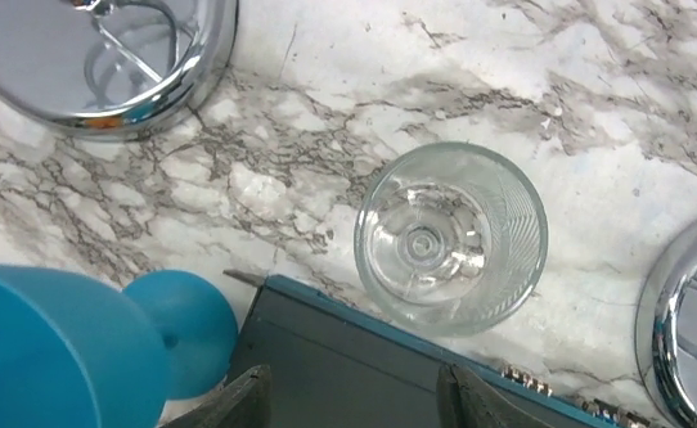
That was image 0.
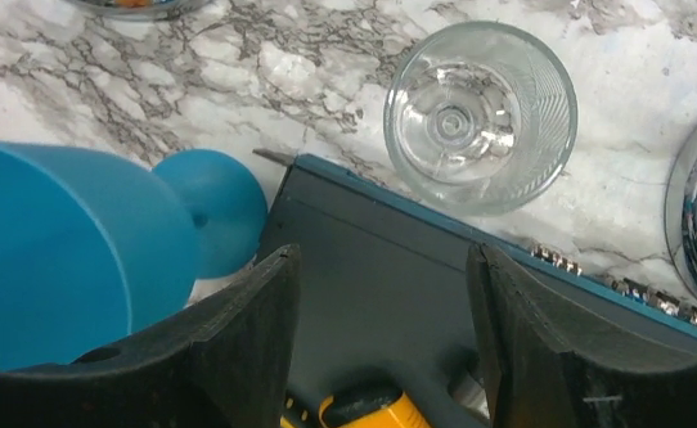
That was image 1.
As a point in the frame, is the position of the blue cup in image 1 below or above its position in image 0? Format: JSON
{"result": "above"}
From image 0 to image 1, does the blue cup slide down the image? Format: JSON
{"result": "no"}
